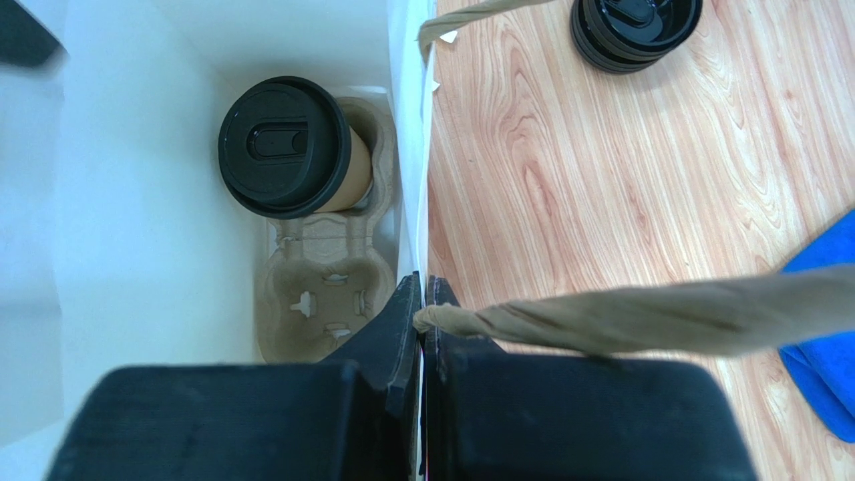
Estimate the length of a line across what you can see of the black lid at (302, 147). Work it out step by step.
Real size ≈ 7.8 cm
Edges: (218, 147), (350, 147)
Apparent size = 350 - 218 = 132 px
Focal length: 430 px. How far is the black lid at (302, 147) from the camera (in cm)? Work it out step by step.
Depth = focal length × real size / apparent size = 430 × 7.8 / 132 = 25.4 cm
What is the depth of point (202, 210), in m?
0.267
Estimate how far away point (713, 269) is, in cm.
37.7
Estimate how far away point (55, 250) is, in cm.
16.8
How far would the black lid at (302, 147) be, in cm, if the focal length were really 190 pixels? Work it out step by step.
Depth = focal length × real size / apparent size = 190 × 7.8 / 132 = 11.2 cm
